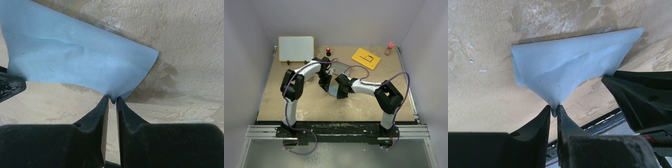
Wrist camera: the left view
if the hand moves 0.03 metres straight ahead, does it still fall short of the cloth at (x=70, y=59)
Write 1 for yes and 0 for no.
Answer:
0
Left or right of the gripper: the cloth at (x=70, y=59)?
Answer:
left
